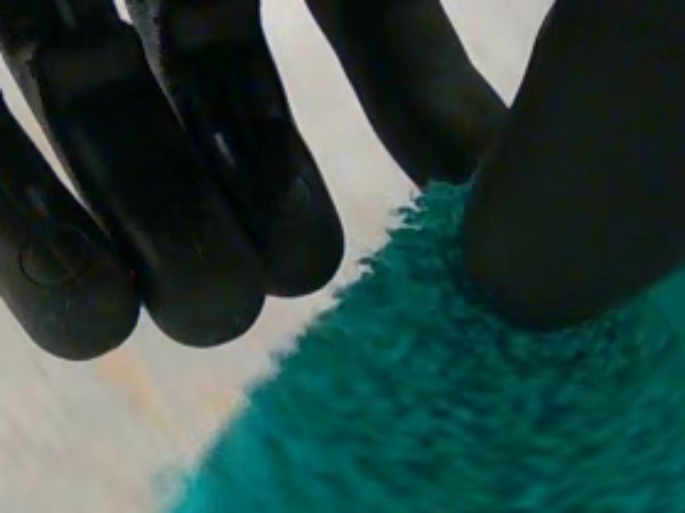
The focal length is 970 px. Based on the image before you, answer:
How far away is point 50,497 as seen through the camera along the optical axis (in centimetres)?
50.6

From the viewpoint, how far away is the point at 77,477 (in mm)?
508

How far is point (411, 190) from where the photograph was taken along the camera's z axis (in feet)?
1.797

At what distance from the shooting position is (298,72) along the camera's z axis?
0.580 meters

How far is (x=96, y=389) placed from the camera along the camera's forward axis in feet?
1.721

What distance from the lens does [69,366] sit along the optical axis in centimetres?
53.1

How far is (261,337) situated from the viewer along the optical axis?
52.5 cm
